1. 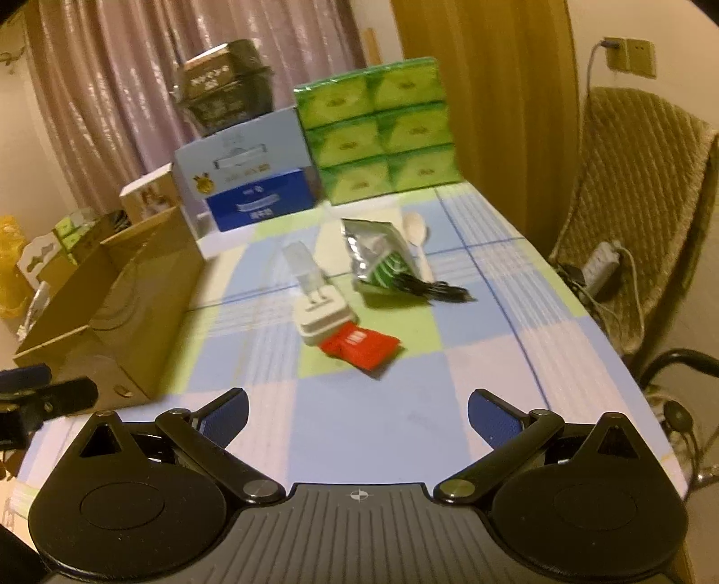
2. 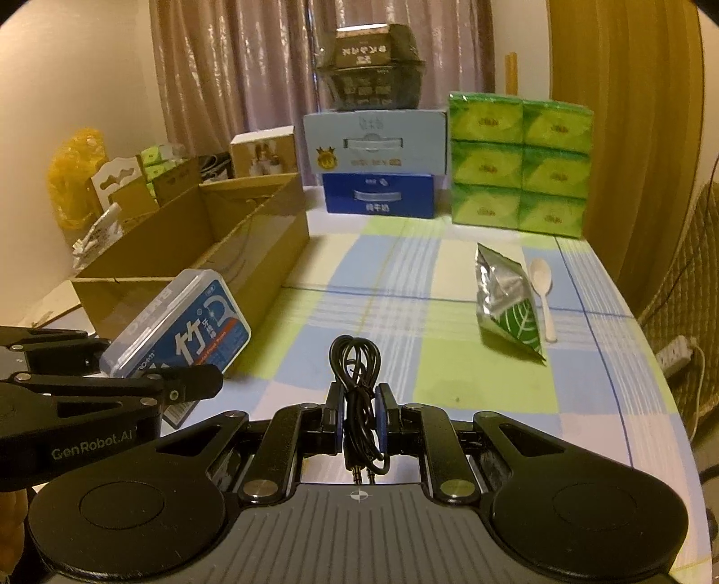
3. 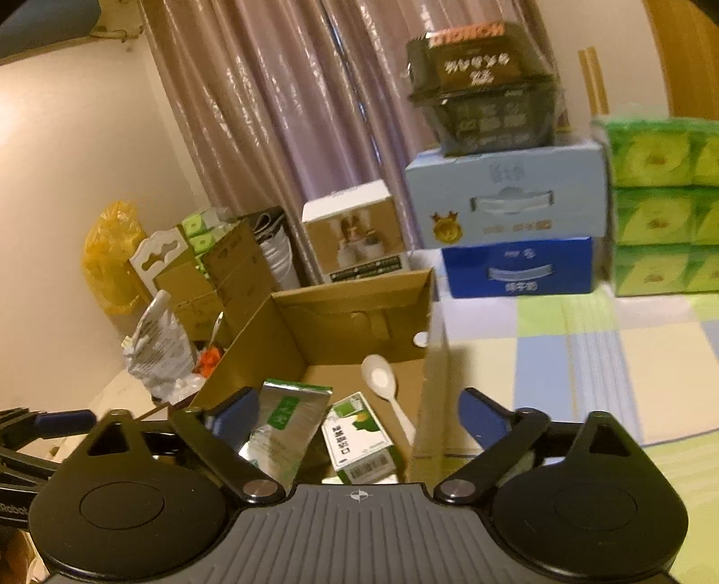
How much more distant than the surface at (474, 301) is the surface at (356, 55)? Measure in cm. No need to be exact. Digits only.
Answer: 56
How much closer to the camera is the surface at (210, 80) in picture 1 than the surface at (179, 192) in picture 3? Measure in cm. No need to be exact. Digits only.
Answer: 112
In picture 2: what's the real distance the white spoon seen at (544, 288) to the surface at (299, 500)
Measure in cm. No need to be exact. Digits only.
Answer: 46
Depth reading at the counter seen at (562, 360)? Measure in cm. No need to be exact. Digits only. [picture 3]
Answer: 34
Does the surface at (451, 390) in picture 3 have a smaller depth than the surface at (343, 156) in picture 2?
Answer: yes
